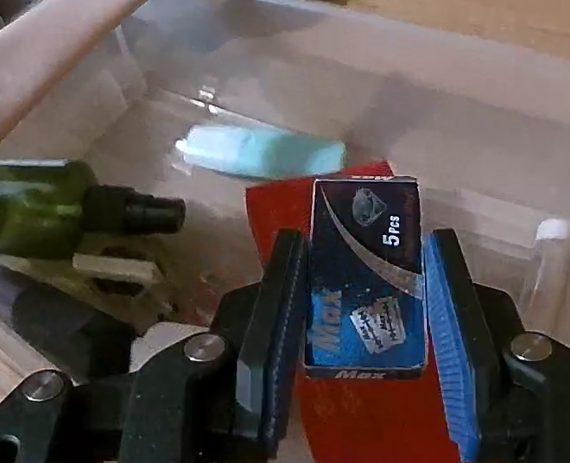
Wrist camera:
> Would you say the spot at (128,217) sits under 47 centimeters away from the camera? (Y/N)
Y
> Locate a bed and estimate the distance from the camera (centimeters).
I don't see a bed.
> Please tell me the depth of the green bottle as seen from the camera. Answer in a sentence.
The green bottle has a depth from the camera of 19.3 centimeters.
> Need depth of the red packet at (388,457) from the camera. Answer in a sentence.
The range from the camera to the red packet at (388,457) is 14.6 centimeters.
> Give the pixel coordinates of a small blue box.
(365,277)
